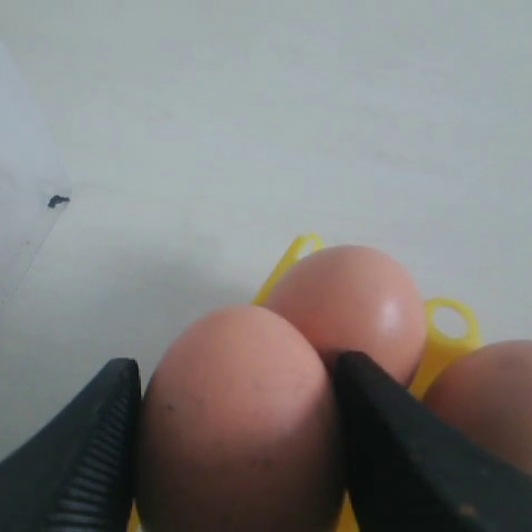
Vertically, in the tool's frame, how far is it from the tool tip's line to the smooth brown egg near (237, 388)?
Up 1.7 centimeters.
